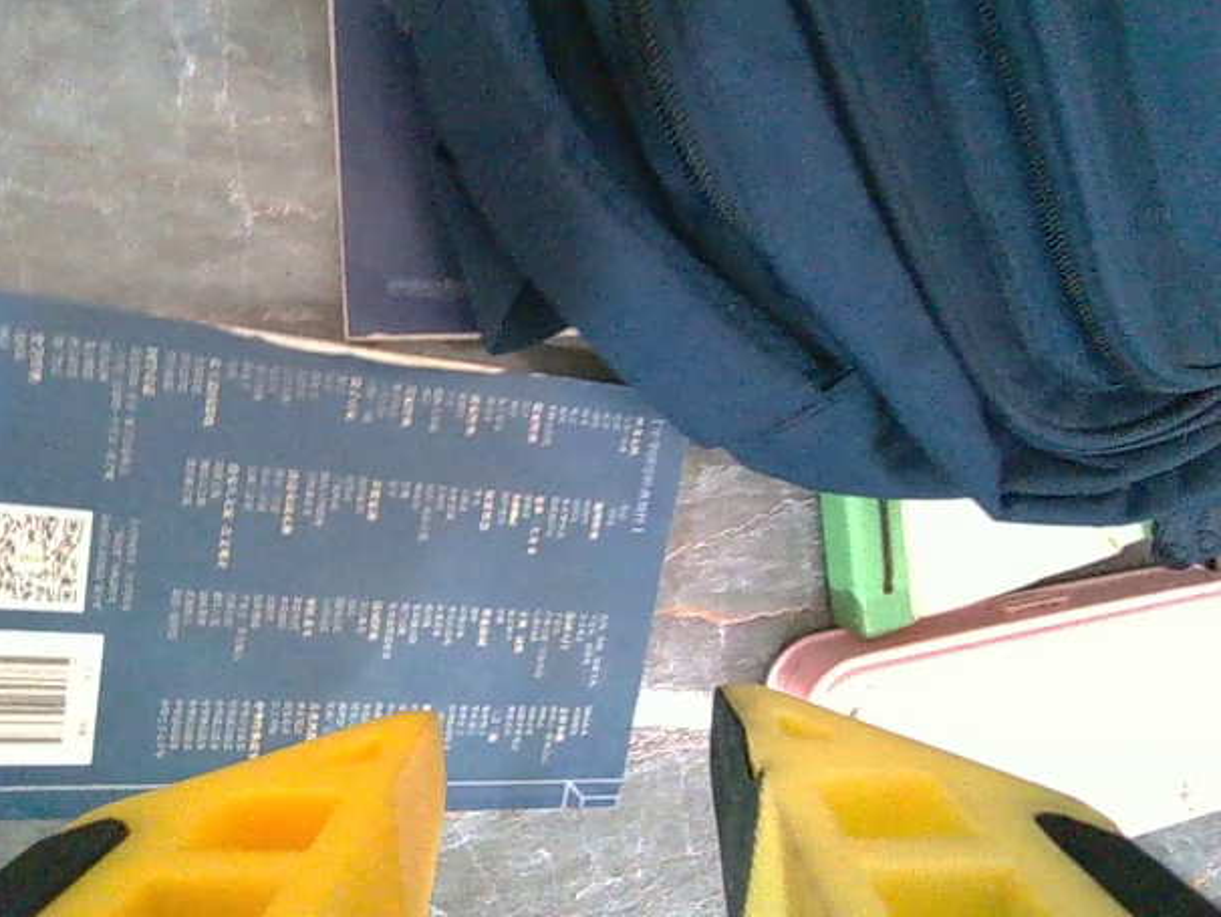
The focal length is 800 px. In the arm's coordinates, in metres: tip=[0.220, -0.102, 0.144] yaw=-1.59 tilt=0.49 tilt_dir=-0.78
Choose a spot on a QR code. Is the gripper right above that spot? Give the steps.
QR code: pixel (27, 559)
Where the gripper would land: (421, 524)
Gap right in the picture ≈ -0.091 m
Gap up in the picture ≈ -0.002 m
Picture right, in the arm's axes = (cos(yaw), sin(yaw)) = (cos(-1.59), sin(-1.59)) = (-0.019, -1.000)
Picture up, in the arm's axes = (-sin(yaw), cos(yaw)) = (1.000, -0.019)
Move = gap right · picture right + gap up · picture up = -0.091 · (-0.019, -1.000) + (-0.002) · (1.000, -0.019) = (0.000, 0.091) m
New position = tip + move = (0.220, -0.102) + (0.000, 0.091) = (0.220, -0.011) m
Length of the move = √(0.000² + 0.091²) = 0.091 m
Lined up (within 0.02 m)? 0.091 ≥ 0.02, so no
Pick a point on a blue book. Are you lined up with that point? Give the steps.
Blue book: pixel (293, 555)
Where the gripper would land: (421, 524)
Gap right in the picture ≈ -0.032 m
Gap up in the picture ≈ -0.006 m
Picture right, in the arm's axes = (cos(yaw), sin(yaw)) = (cos(-1.59), sin(-1.59)) = (-0.019, -1.000)
Picture up, in the arm's axes = (-sin(yaw), cos(yaw)) = (1.000, -0.019)
Move = gap right · picture right + gap up · picture up = -0.032 · (-0.019, -1.000) + (-0.006) · (1.000, -0.019) = (-0.005, 0.032) m
New position = tip + move = (0.220, -0.102) + (-0.005, 0.032) = (0.215, -0.070) m
Length of the move = √((-0.005)² + 0.032²) = 0.032 m
Lined up (within 0.02 m)? 0.032 ≥ 0.02, so no
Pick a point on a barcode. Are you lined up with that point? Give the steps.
Barcode: pixel (27, 700)
Where the gripper would land: (421, 524)
Gap right in the picture ≈ -0.095 m
Gap up in the picture ≈ -0.037 m
Picture right, in the arm's axes = (cos(yaw), sin(yaw)) = (cos(-1.59), sin(-1.59)) = (-0.019, -1.000)
Picture up, in the arm's axes = (-sin(yaw), cos(yaw)) = (1.000, -0.019)
Move = gap right · picture right + gap up · picture up = -0.095 · (-0.019, -1.000) + (-0.037) · (1.000, -0.019) = (-0.035, 0.096) m
New position = tip + move = (0.220, -0.102) + (-0.035, 0.096) = (0.185, -0.006) m
Length of the move = √((-0.035)² + 0.096²) = 0.102 m
Lined up (within 0.02 m)? 0.102 ≥ 0.02, so no
